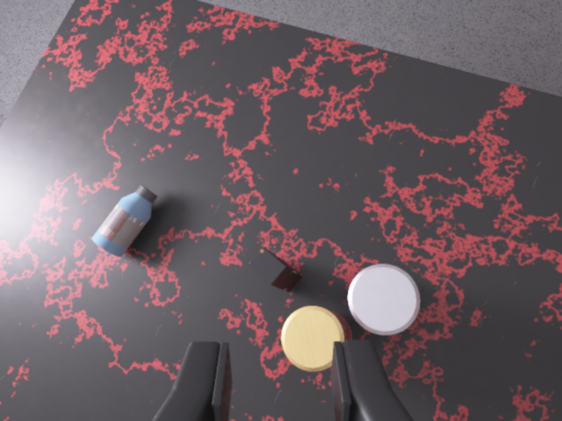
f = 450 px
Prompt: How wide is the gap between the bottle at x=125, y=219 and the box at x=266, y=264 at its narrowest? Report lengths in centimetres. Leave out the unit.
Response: 19.8

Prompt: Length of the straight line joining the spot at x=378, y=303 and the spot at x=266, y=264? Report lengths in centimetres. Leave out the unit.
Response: 13.2

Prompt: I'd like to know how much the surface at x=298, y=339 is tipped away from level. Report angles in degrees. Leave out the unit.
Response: 0

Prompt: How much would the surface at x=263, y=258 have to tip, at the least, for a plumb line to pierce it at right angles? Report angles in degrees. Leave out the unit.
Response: 0

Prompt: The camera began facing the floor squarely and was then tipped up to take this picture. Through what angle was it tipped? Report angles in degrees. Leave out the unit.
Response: 20

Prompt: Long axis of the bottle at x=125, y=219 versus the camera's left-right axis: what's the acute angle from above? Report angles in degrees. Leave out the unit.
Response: 54

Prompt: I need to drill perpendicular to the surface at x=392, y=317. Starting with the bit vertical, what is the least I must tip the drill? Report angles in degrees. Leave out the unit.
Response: 0

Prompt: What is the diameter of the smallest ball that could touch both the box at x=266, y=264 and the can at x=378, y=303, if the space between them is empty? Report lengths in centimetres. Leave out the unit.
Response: 7.5

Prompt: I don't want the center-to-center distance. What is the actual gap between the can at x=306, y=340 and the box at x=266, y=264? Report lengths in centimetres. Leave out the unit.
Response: 4.2

